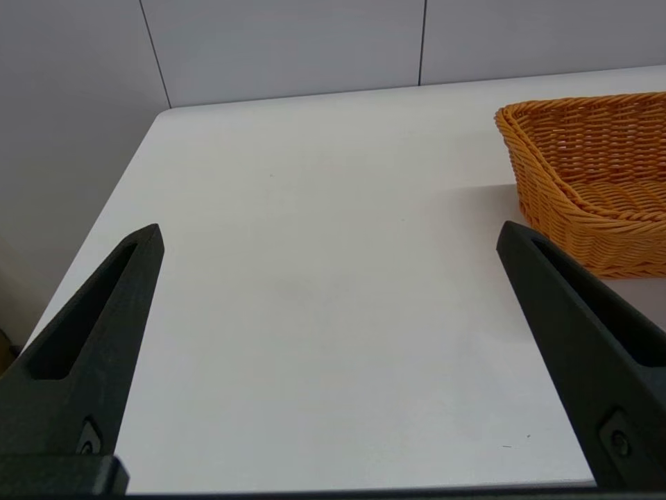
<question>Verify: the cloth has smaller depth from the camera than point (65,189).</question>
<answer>Not in the image.</answer>
<question>Guess how far point (250,101) is from the lens. In millimetres, please. A rough figure will do. Number only.</question>
<answer>698</answer>
<question>Can the camera see the orange-tan basket right now?</question>
<answer>Yes.</answer>
<question>What distance is point (356,121) from the camera at? In millimetres, please. A rough figure will do. Number only.</question>
<answer>626</answer>
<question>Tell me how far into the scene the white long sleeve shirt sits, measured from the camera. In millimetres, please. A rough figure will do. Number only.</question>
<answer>Not in frame.</answer>
